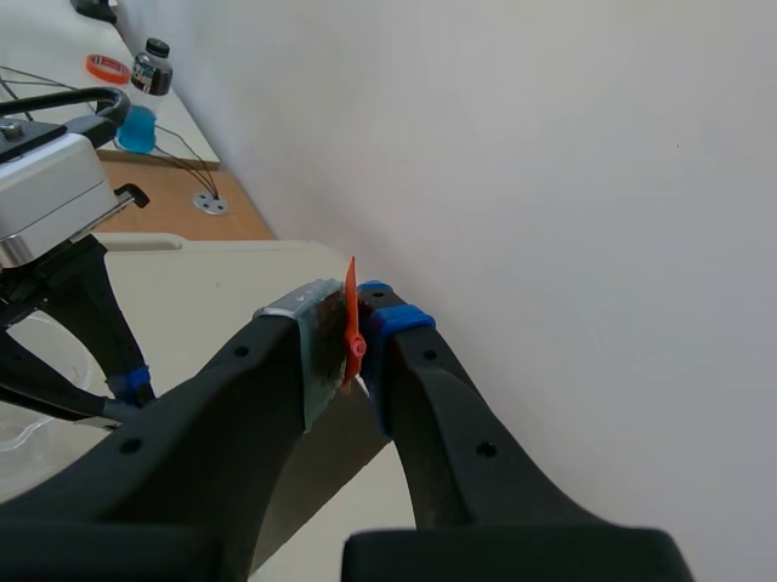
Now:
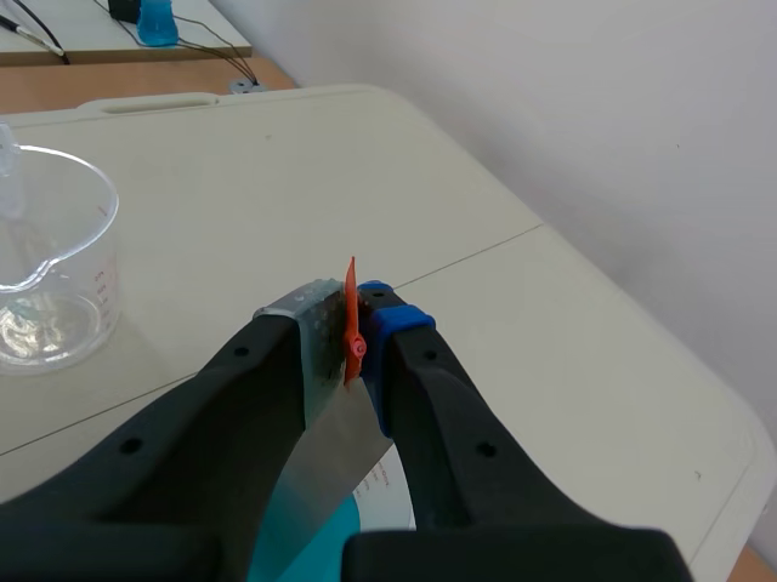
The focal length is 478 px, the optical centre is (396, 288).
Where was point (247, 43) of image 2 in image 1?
[216, 158]
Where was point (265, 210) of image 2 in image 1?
[203, 354]
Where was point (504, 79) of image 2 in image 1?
[425, 251]
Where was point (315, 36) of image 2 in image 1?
[277, 172]
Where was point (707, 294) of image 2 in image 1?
[559, 457]
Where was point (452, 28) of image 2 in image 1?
[390, 201]
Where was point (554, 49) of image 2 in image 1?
[464, 241]
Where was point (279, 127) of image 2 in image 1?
[229, 276]
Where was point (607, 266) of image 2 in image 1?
hidden
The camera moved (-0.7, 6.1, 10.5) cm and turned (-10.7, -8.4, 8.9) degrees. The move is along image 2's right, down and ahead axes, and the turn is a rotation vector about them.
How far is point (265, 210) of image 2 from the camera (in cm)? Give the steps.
Match in image 1: (203, 354)
Lens distortion: small
Corrected for the turn = (203, 354) rotated by (10.7, 8.4, -8.9) degrees = (287, 286)
Disparity in y = 286 - 210 = 76 px
Pixels from centre = 286 - 288 = -2 px
Depth = (focal length * move down - pixels from centre * move ahead) / disparity = (478 * 6.1 - (-2) * 10.5) / 76 = (2915.8 - (-21)) / 76 = 2936.8 / 76 = 38.6 cm
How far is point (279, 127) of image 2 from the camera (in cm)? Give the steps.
Match in image 1: (229, 276)
Lens distortion: small
Corrected for the turn = (229, 276) rotated by (10.7, 8.4, -8.9) degrees = (295, 208)
Disparity in y = 208 - 127 = 81 px
Pixels from centre = 208 - 288 = -80 px
Depth = (focal length * move down - pixels from centre * move ahead) / disparity = (478 * 6.1 - (-80) * 10.5) / 81 = (2915.8 - (-840)) / 81 = 3755.8 / 81 = 46.4 cm
